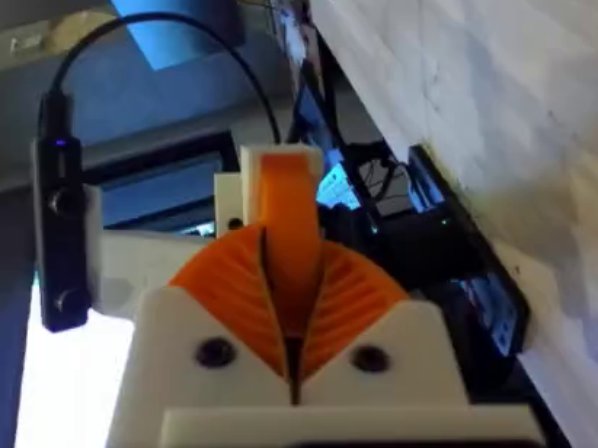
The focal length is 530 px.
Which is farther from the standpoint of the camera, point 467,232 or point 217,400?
point 467,232

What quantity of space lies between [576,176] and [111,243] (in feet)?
0.917

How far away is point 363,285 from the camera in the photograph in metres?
0.165

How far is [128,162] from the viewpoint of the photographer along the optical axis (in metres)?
2.758

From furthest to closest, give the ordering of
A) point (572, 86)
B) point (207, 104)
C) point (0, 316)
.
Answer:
point (207, 104) > point (0, 316) > point (572, 86)

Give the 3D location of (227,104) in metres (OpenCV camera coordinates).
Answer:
(-0.407, -0.685, 2.995)

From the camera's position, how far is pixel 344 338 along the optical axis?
0.486ft

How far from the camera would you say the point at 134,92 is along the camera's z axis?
2810 millimetres

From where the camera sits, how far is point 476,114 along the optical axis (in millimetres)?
378

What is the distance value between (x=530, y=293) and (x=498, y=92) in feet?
0.466

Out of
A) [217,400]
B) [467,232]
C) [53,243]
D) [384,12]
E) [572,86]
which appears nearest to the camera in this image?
[217,400]

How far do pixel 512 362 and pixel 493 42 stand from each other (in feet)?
0.850

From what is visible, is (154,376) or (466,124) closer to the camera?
(154,376)

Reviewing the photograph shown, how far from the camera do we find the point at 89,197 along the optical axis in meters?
0.341

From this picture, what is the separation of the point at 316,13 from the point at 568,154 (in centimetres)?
66.4

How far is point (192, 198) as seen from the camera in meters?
2.747

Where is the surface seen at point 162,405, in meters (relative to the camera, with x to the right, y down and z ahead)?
(-0.030, 0.039, 0.116)

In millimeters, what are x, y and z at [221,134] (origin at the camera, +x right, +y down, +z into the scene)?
(-413, -480, 2818)

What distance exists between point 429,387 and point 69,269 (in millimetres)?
272

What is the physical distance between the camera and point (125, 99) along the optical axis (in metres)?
2.817

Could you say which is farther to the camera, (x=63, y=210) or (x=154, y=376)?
(x=63, y=210)

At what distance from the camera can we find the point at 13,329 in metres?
2.297

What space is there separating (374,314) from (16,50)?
3.089 metres
